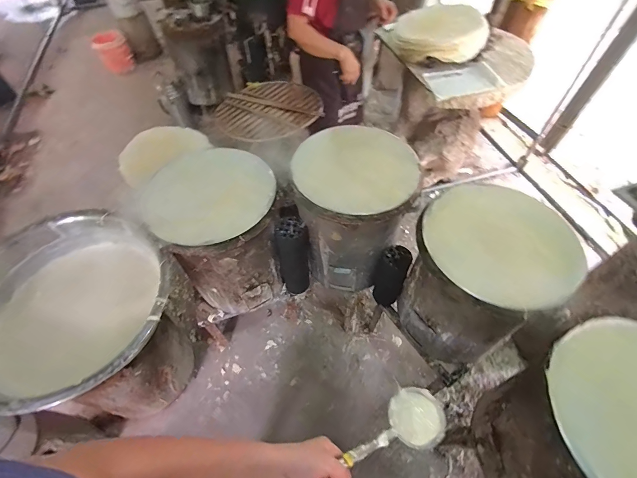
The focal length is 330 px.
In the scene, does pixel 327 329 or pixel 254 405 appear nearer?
pixel 254 405

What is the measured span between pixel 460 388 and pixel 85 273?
152.5cm

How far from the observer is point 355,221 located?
0.927 m

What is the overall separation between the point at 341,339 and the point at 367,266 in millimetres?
518

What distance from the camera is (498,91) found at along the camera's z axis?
141.8cm

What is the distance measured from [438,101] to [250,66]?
1.479 metres

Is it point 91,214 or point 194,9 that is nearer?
point 91,214

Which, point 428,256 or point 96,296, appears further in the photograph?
point 96,296

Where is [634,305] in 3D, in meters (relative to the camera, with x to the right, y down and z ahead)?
(0.832, 0.175, 0.863)

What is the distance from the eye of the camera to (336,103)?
1.604 metres

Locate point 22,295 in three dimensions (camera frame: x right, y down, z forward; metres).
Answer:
(-0.927, 0.179, 1.034)

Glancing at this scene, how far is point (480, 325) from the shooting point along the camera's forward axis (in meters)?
0.912

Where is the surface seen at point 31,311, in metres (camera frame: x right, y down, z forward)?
(-0.908, 0.229, 1.042)

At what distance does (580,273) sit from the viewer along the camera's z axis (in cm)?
75.8

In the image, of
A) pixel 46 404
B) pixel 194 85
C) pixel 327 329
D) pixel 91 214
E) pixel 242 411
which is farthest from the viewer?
pixel 194 85

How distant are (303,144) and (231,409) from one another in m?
1.140

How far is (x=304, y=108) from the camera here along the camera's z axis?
1254 mm

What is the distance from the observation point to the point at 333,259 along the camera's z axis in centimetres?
113.4

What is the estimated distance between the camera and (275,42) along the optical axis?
2.268m

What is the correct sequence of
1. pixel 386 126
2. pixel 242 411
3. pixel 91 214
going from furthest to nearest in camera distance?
pixel 386 126 → pixel 242 411 → pixel 91 214

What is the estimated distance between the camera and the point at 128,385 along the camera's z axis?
3.313ft

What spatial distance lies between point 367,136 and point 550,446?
87.4 cm

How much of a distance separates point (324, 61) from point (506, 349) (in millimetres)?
1549
